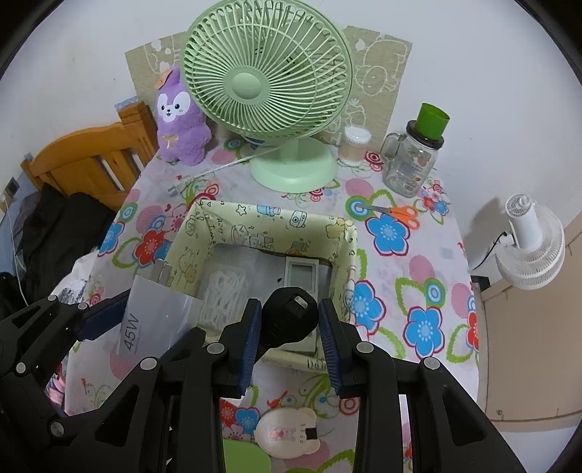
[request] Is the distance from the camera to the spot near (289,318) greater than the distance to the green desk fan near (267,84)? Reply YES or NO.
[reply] NO
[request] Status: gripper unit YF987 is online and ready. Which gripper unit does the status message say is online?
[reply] YF987
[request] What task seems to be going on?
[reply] Placing or picking items at an open box
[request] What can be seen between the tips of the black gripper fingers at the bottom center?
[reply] A dark, rounded shape
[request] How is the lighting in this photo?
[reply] Bright and fairly even
